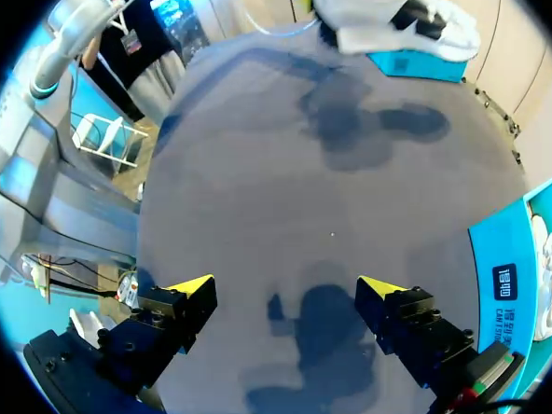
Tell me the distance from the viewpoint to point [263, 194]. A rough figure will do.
32 cm.
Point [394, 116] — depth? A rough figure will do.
32 cm.
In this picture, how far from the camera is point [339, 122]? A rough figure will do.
34 cm.
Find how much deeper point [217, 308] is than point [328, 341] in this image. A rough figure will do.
5 cm.
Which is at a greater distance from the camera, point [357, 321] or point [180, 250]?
Point [180, 250].
